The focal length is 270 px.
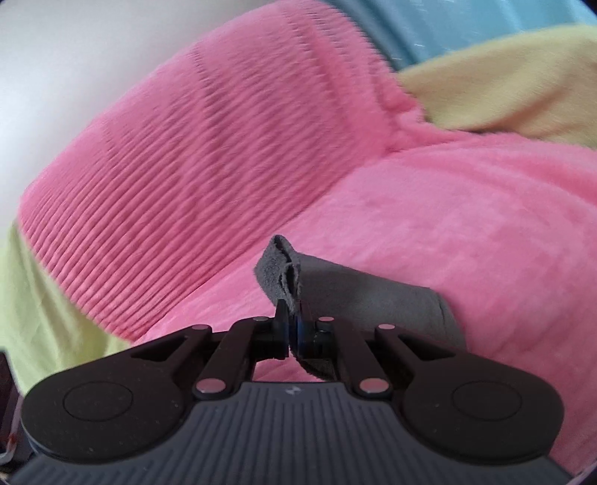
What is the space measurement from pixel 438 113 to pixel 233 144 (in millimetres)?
372

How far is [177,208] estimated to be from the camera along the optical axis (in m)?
0.482

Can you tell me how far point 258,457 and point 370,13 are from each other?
25.52 inches

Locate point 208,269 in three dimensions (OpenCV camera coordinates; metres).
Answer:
(-0.167, 0.060, 0.526)

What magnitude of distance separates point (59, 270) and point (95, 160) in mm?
246

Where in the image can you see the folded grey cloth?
(335, 287)

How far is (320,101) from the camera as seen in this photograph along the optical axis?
1.637 feet

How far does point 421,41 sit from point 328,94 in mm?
220

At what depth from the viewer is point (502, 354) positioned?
12.6cm

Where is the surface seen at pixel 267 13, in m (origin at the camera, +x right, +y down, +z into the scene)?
(-0.057, -0.476, 0.446)

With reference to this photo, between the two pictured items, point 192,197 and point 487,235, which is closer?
point 487,235

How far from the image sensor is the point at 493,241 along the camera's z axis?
204mm

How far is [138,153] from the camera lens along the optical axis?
44.1cm

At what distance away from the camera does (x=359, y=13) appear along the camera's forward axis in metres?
0.429

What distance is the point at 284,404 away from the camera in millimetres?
51

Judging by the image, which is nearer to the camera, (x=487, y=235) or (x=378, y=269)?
(x=487, y=235)

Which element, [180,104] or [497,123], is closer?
[497,123]

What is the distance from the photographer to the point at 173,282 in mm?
513
